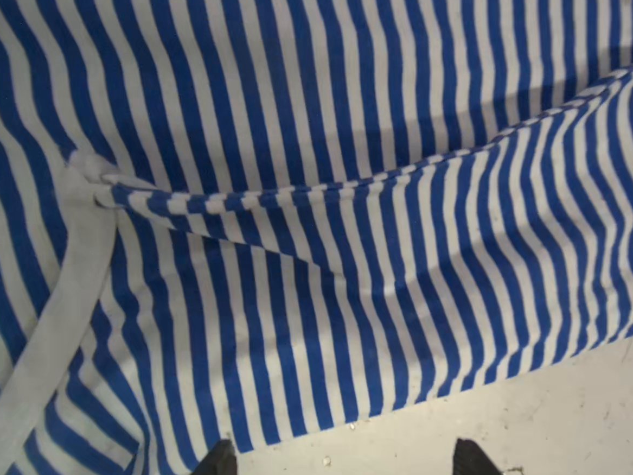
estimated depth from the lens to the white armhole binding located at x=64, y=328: 5in
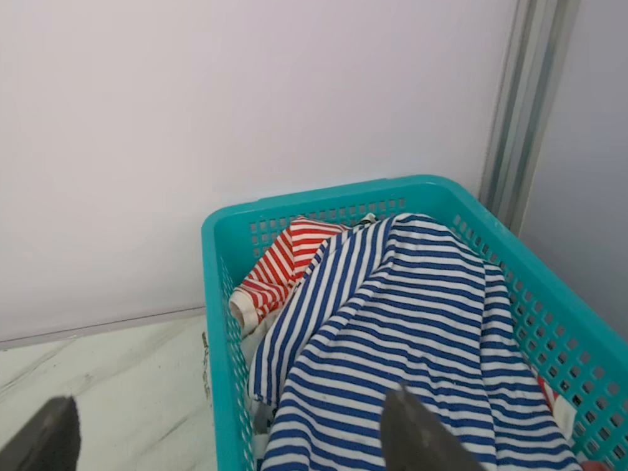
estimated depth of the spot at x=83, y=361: 16in
